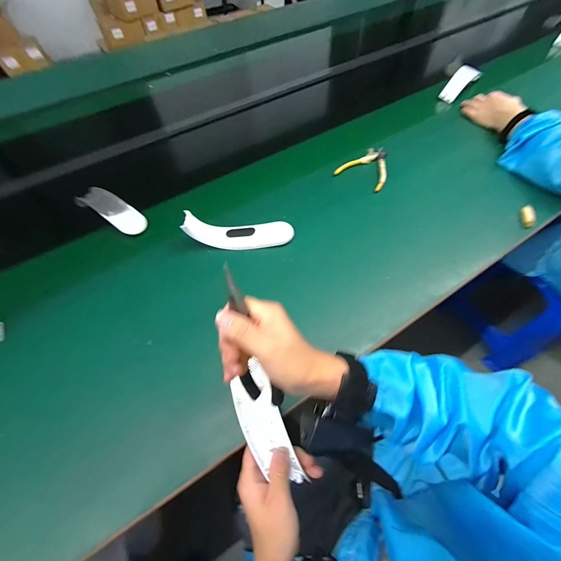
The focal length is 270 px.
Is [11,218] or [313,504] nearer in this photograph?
[313,504]

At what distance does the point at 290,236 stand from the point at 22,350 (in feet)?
1.794

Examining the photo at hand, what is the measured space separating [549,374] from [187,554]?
145.1cm

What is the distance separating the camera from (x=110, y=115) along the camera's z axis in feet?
3.543

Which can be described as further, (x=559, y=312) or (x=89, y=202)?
(x=559, y=312)

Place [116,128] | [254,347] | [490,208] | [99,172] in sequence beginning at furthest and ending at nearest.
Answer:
[99,172], [116,128], [490,208], [254,347]

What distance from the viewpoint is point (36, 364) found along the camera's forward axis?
0.518m

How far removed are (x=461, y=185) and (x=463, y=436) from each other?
0.536 meters

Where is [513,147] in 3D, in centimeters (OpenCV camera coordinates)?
(51.9, -29.6, 60.9)

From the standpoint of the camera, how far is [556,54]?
102.8 cm

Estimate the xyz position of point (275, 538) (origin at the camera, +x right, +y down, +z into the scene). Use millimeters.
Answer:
(-5, 268, 285)

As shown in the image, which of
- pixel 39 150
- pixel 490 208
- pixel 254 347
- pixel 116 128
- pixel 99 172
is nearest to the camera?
pixel 254 347

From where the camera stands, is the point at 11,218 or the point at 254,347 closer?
the point at 254,347

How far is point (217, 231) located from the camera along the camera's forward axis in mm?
517

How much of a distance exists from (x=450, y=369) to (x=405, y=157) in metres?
0.546

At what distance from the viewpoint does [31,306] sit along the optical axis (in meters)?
0.534

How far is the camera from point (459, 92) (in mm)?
803

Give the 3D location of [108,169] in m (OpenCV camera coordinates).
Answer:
(-0.832, -0.536, 1.328)

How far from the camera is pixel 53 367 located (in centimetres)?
53.1

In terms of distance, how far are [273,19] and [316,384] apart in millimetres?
2062

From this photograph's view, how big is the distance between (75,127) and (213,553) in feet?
4.946

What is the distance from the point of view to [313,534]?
1.381 ft

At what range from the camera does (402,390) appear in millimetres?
255
